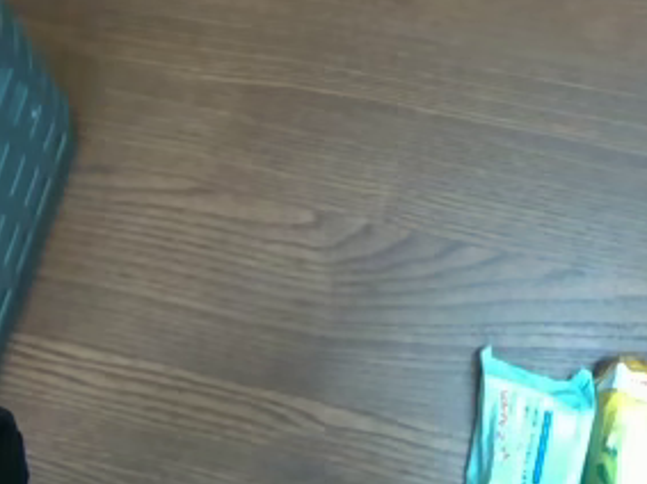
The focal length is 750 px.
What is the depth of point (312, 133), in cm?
53.3
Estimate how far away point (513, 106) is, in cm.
54.0
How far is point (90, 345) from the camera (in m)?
0.488
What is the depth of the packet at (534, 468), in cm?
44.0
